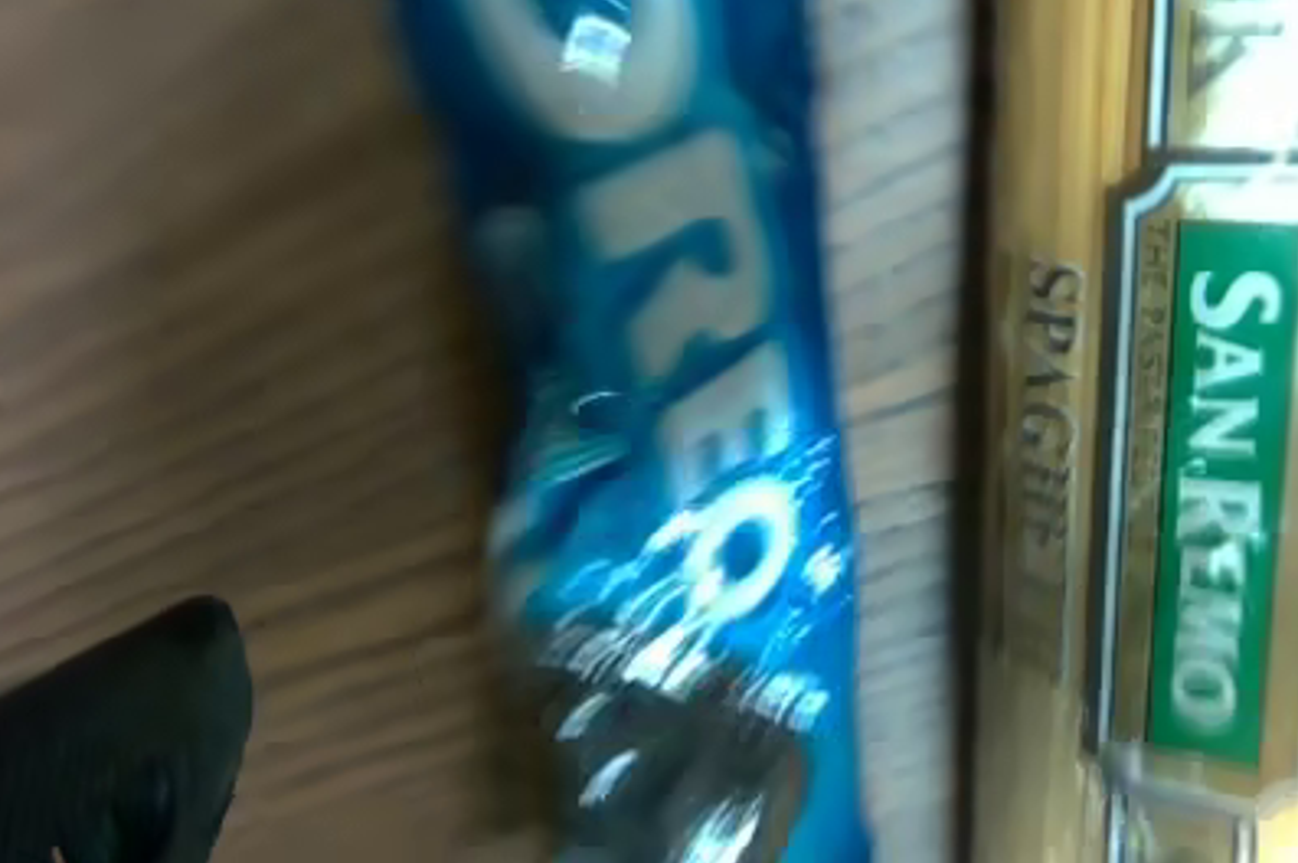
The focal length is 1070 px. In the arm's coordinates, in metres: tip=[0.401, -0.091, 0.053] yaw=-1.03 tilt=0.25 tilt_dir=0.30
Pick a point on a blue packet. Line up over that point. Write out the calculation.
Blue packet: at (704, 714)
Going straight down, the gripper lands at: (772, 551)
Error right in the picture: about -0.007 m
Error up in the picture: about -0.018 m
Picture right, in the arm's axes = (cos(yaw), sin(yaw)) = (cos(-1.03), sin(-1.03)) = (0.515, -0.857)
Picture up, in the arm's axes = (-sin(yaw), cos(yaw)) = (0.857, 0.515)
Move = error right * picture right + error up * picture up = -0.007 * (0.515, -0.857) + (-0.018) * (0.857, 0.515) = (-0.019, -0.003) m
Goal = tip + move = (0.401, -0.091) + (-0.019, -0.003) = (0.382, -0.094) m
Distance to move = sqrt((-0.019)^2 + (-0.003)^2) = 0.019 m
Already lined up (within 0.02 m)? 0.019 < 0.02, so yes
